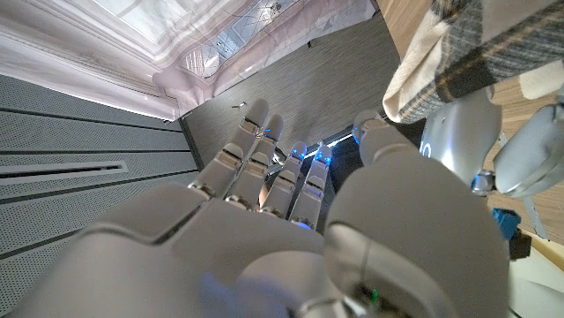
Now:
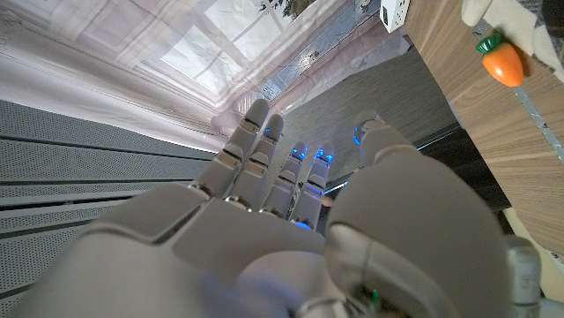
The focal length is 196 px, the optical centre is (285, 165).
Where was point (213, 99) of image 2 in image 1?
[151, 49]
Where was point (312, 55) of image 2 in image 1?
[273, 7]
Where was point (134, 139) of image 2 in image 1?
[57, 100]
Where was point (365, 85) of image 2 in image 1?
[331, 54]
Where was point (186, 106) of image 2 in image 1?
[114, 55]
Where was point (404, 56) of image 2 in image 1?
[370, 23]
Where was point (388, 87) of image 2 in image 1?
[352, 57]
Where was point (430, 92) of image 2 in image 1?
[390, 66]
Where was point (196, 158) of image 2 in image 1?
[146, 126]
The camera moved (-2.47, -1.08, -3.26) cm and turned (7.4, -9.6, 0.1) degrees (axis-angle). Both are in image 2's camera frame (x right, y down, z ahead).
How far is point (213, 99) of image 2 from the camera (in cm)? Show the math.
Match in image 1: (151, 49)
Lens distortion: small, but non-square pixels can throw off triangulation
Estimated depth ≈ 60.6 cm
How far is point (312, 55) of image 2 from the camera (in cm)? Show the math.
Match in image 1: (273, 7)
Lens distortion: small, but non-square pixels can throw off triangulation
Estimated depth ≈ 64.8 cm
